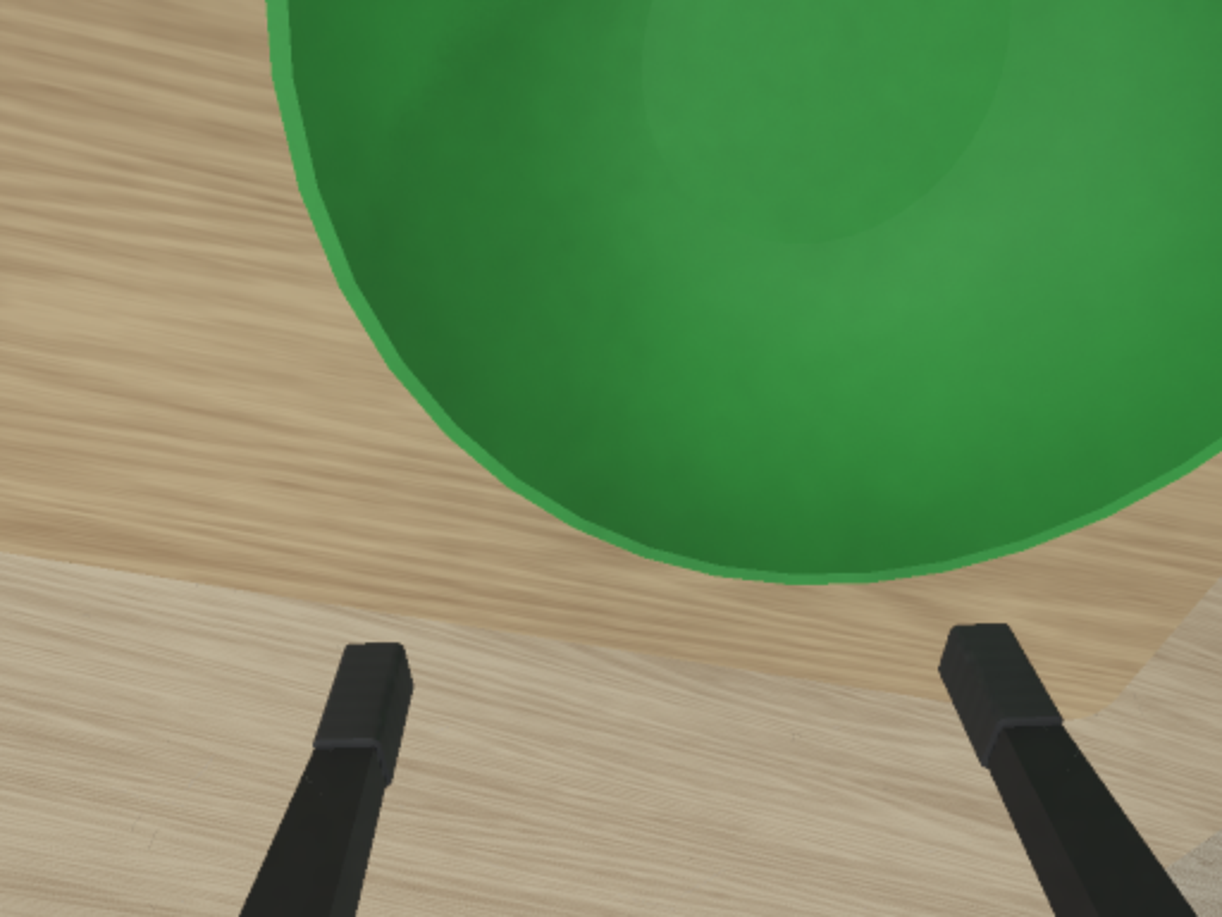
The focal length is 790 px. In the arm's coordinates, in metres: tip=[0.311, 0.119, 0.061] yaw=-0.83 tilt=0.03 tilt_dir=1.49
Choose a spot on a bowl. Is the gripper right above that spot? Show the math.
Bowl: at (781, 259)
Spot straight below the gripper: (661, 478)
Error right in the picture ≈ 0.030 m
Error up in the picture ≈ 0.035 m
Picture right, in the arm's axes = (cos(yaw), sin(yaw)) = (cos(-0.83), sin(-0.83)) = (0.675, -0.738)
Picture up, in the arm's axes = (-sin(yaw), cos(yaw)) = (0.738, 0.675)
Move = error right · picture right + error up · picture up = 0.030 · (0.675, -0.738) + 0.035 · (0.738, 0.675) = (0.046, 0.001) m
Goal = tip + move = (0.311, 0.119) + (0.046, 0.001) = (0.357, 0.120) m
Length of the move = √(0.046² + 0.001²) = 0.046 m
Lined up (within 0.02 m)? 0.046 ≥ 0.02, so no
